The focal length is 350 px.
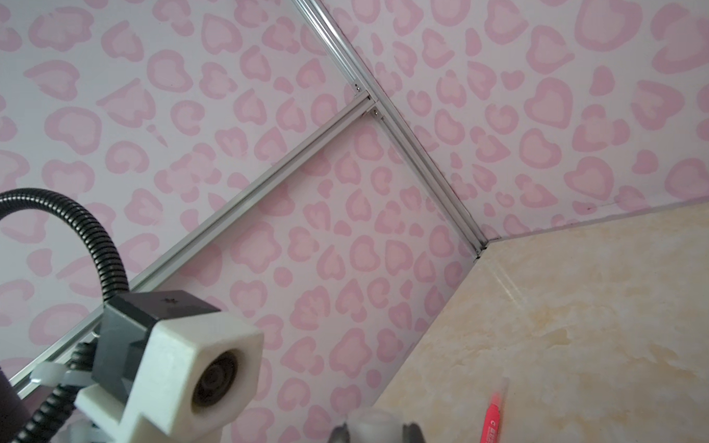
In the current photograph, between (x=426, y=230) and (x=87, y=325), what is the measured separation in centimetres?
62.2

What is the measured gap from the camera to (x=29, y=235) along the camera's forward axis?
531mm

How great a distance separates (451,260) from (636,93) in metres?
0.454

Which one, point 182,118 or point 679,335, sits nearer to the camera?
point 679,335

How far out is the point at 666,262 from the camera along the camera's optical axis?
1.263ft

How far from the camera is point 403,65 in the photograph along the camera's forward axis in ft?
2.258

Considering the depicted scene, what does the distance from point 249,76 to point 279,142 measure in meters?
0.127

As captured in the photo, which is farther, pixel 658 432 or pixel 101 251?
pixel 658 432

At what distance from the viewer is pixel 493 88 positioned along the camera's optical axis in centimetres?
58.1

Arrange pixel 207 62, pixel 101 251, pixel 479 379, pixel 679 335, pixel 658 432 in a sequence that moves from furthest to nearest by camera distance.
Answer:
1. pixel 207 62
2. pixel 479 379
3. pixel 679 335
4. pixel 658 432
5. pixel 101 251

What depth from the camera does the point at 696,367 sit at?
11.00 inches

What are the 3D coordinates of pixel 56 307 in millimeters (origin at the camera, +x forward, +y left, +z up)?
(526, 433, -120)

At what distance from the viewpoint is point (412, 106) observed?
28.87 inches

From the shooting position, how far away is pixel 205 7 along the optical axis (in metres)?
0.685

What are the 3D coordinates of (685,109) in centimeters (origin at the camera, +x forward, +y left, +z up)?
(41.2, -40.2, 12.6)

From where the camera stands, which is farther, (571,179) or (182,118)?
(182,118)

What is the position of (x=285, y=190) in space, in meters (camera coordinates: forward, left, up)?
(0.683, 0.130, 0.053)

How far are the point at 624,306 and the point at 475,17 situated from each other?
429 mm

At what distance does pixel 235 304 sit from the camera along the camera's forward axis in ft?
2.025

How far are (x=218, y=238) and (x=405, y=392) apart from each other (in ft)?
1.318

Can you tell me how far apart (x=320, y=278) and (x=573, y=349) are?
438 mm

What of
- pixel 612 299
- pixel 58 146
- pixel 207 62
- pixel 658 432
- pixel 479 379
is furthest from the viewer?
pixel 207 62

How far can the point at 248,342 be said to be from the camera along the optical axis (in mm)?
120
